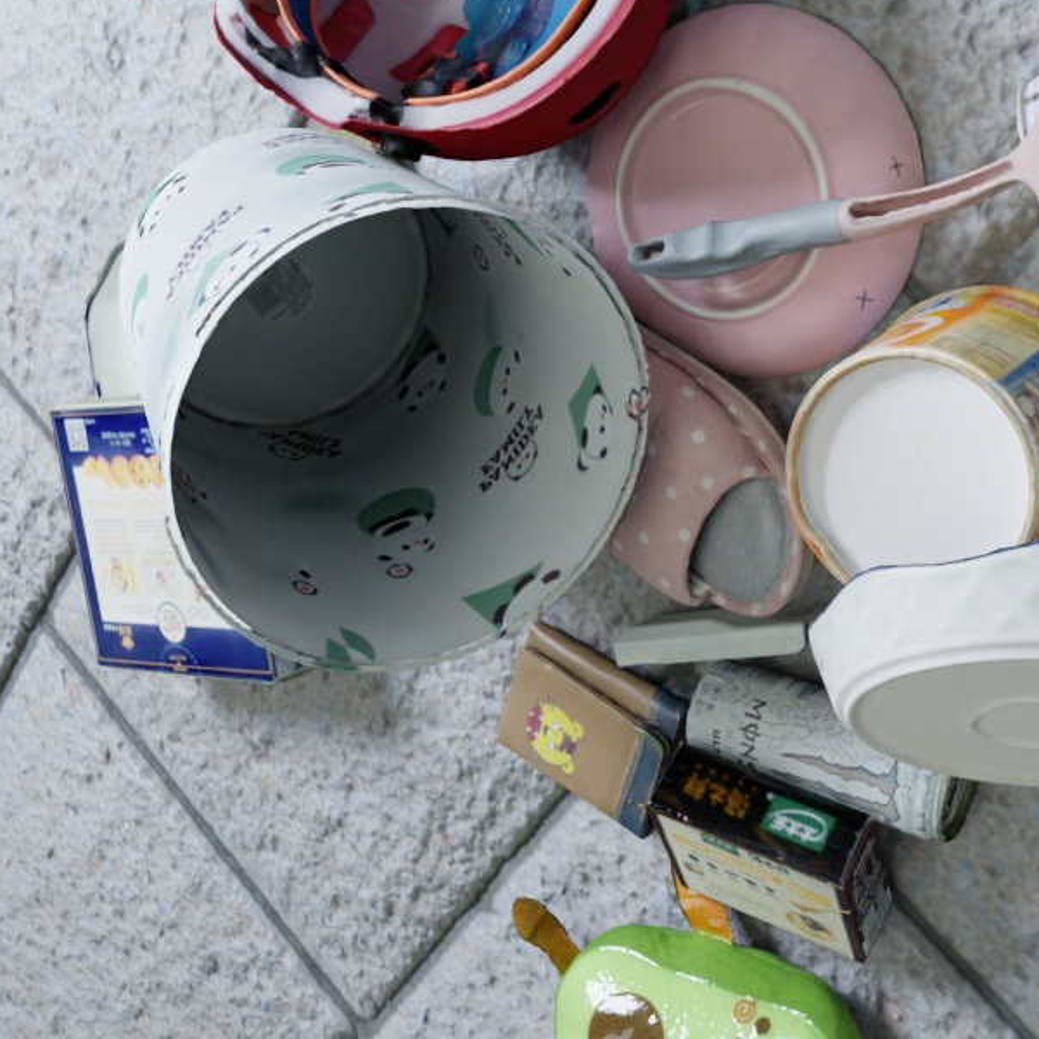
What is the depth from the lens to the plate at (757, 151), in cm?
81.1
